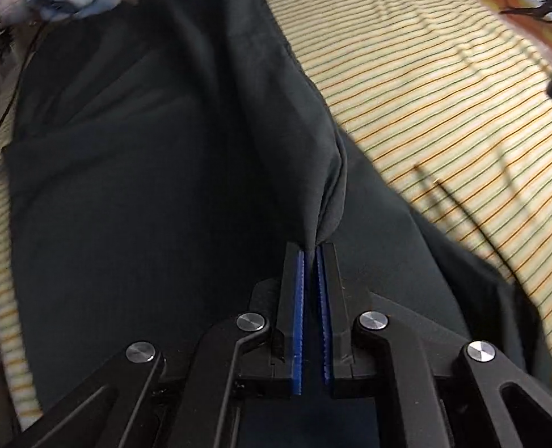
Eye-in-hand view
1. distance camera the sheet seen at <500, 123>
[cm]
About 21.6 centimeters
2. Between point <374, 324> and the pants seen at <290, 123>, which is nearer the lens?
Point <374, 324>
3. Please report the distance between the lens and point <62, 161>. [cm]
About 22.2 centimeters
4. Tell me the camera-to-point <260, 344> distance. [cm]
About 7.9 centimeters
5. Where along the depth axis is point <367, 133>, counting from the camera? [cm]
About 22.2 centimeters
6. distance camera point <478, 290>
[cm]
About 16.0 centimeters
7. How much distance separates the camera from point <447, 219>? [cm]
About 18.9 centimeters
